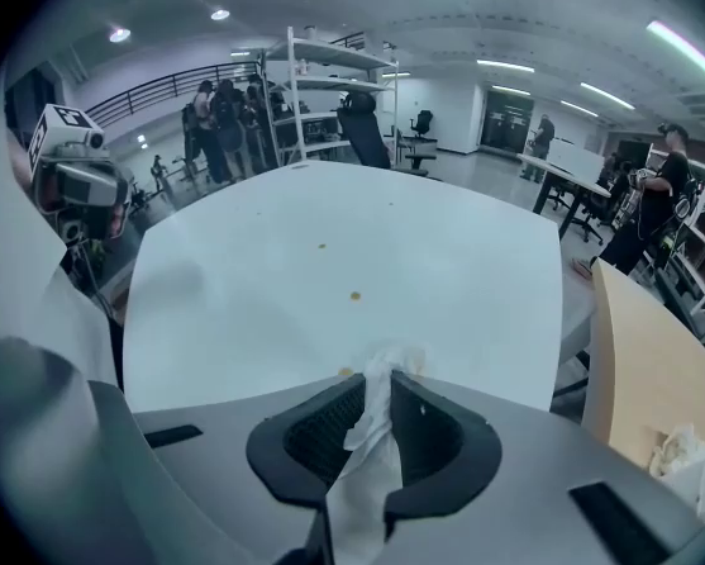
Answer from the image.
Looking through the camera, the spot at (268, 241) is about 24.7 cm away.
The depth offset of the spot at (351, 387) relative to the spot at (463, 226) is -14.3 cm.
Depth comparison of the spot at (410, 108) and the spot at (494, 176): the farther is the spot at (410, 108).
